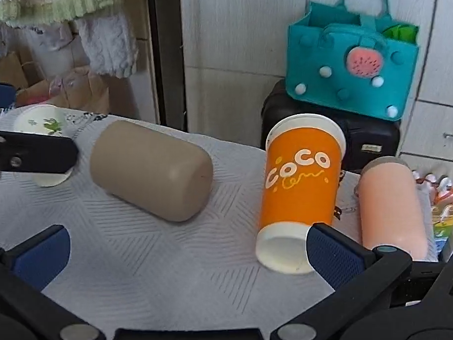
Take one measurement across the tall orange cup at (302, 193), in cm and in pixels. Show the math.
True size ≈ 6.6 cm
Endpoints: (263, 190), (336, 197)
Size in pixels = sqrt((336 - 263)^2 + (197 - 190)^2) = 73 px
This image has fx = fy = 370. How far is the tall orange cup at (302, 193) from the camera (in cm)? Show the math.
Depth = focal length * true size / size in pixels = 370 * 6.6 / 73 = 33.5 cm
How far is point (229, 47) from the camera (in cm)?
104.0
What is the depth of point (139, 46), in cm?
126.7
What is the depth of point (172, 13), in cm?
127.3
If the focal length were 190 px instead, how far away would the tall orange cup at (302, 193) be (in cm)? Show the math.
Depth = focal length * true size / size in pixels = 190 * 6.6 / 73 = 17.2 cm
